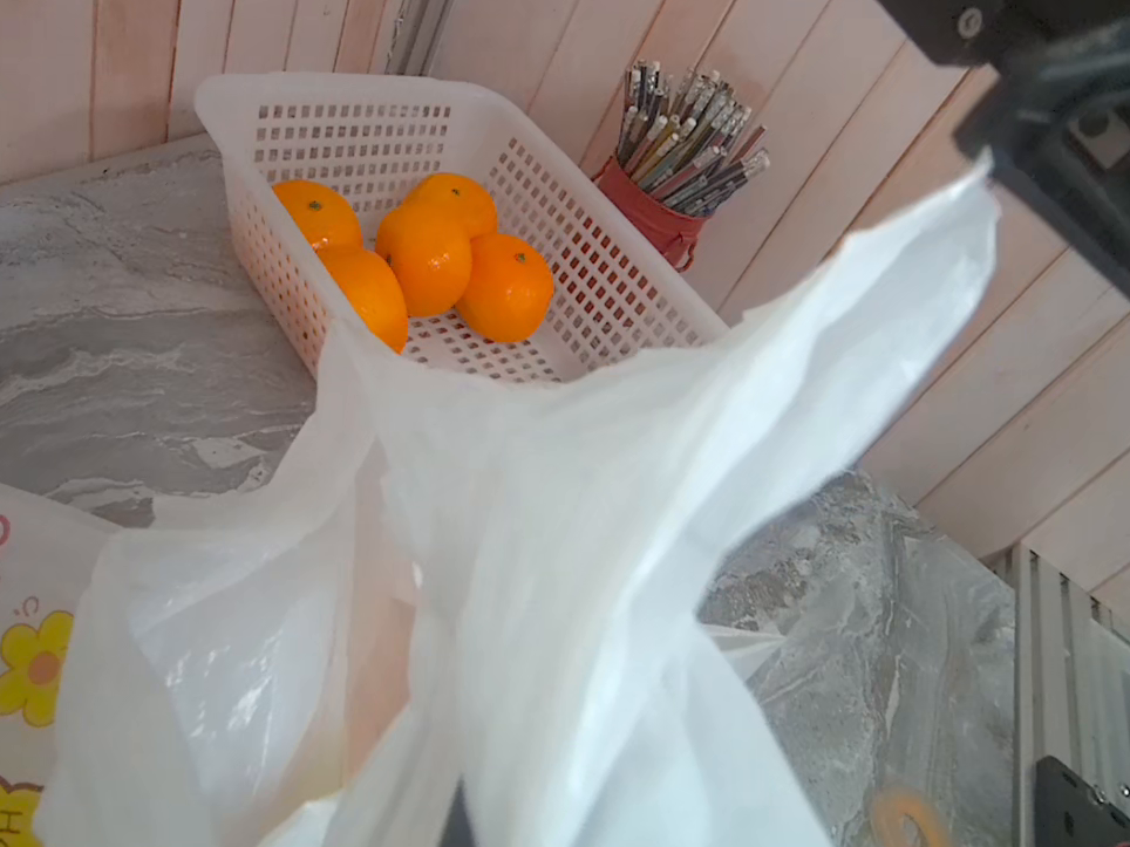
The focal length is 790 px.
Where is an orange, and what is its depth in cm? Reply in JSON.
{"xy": [509, 292], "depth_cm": 54.1}
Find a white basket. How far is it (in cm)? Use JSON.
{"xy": [360, 136], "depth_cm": 55.8}
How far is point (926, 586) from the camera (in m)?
0.606
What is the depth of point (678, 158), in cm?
58.3
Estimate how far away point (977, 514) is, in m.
0.708
